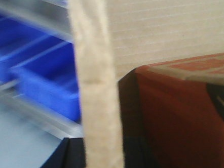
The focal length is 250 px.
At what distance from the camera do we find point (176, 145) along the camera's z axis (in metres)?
0.158

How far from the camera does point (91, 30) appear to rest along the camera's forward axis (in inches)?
2.62

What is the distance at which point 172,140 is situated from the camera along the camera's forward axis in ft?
0.533

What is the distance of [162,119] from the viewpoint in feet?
0.573

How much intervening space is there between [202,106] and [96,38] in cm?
7.2

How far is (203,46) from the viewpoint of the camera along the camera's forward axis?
10.49 inches

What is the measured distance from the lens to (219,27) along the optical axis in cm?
26.8

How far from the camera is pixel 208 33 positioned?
0.267 meters

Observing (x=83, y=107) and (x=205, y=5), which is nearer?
(x=83, y=107)

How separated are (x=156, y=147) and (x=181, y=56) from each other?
0.333ft

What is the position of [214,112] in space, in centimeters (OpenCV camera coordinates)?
(4.5, 1.3, 11.2)

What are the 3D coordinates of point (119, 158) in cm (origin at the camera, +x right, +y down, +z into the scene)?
(0.2, 2.0, 6.8)

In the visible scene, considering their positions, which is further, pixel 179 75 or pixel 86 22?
pixel 179 75

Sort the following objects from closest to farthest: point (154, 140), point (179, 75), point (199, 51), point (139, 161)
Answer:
point (139, 161)
point (179, 75)
point (154, 140)
point (199, 51)

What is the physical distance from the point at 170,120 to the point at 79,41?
0.107 m

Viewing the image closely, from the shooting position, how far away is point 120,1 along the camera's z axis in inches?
9.73

